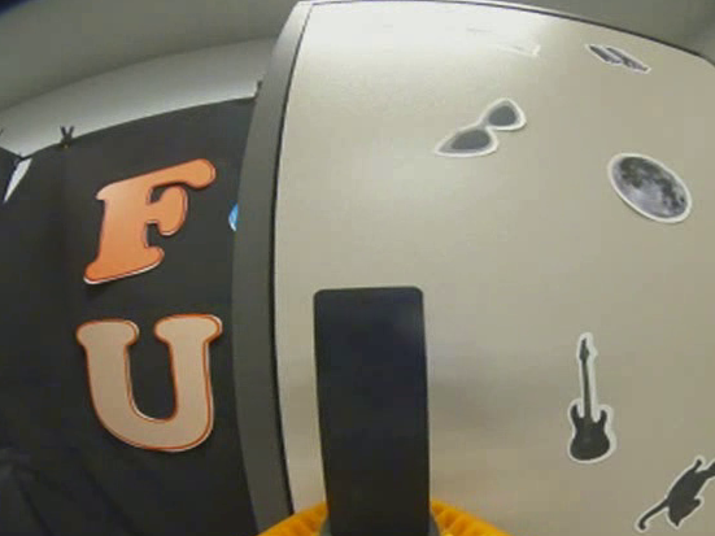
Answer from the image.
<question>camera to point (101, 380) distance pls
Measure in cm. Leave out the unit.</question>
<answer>65.8</answer>
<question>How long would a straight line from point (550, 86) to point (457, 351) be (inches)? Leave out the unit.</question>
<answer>7.0</answer>
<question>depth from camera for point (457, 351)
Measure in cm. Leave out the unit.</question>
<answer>15.3</answer>
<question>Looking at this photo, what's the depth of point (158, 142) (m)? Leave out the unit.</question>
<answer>0.755</answer>
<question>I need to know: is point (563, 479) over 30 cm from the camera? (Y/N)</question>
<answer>N</answer>
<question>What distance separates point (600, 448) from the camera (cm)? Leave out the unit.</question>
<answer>13.5</answer>
